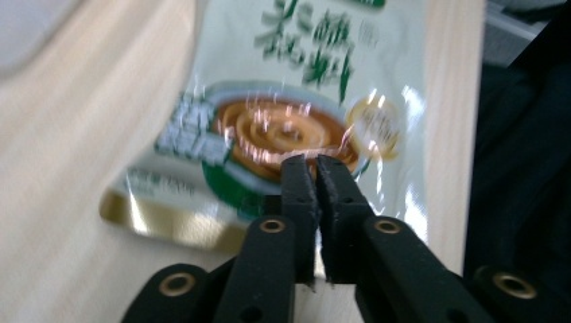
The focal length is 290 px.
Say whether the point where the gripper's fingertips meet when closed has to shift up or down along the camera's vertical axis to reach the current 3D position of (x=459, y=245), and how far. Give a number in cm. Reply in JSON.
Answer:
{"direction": "down", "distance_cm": 2.7}

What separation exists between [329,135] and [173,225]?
2.66 inches

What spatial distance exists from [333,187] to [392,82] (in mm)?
84

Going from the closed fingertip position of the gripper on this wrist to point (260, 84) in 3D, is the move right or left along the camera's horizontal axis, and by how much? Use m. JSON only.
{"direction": "left", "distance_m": 0.020}

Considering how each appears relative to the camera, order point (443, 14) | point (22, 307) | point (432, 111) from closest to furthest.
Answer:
point (22, 307) < point (432, 111) < point (443, 14)

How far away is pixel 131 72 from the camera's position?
13.0 cm

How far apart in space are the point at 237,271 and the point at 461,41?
177 mm

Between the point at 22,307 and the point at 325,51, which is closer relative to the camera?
the point at 22,307

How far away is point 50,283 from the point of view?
0.10m

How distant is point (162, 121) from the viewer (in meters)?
0.12

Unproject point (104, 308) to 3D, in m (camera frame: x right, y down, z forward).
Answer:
(-0.062, 0.050, 0.099)

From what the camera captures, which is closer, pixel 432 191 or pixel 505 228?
pixel 432 191

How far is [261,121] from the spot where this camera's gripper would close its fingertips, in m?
0.03

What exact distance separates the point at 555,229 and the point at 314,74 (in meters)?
0.19

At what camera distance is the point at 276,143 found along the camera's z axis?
0.11m

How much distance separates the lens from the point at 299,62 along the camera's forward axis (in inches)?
5.15

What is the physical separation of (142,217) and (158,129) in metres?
0.04

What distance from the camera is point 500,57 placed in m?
0.98

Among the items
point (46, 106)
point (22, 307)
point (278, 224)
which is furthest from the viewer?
point (46, 106)

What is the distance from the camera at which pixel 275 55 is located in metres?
0.13

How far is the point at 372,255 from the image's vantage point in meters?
0.06

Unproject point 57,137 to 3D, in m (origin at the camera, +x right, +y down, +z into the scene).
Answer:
(-0.091, -0.010, 0.116)

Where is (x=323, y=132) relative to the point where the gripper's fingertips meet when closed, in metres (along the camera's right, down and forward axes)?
(0.006, -0.019, 0.004)

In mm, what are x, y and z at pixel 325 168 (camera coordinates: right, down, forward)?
(12, 2, 90)

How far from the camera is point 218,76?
4.75 inches

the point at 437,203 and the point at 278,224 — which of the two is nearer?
the point at 278,224

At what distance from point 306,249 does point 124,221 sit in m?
0.07
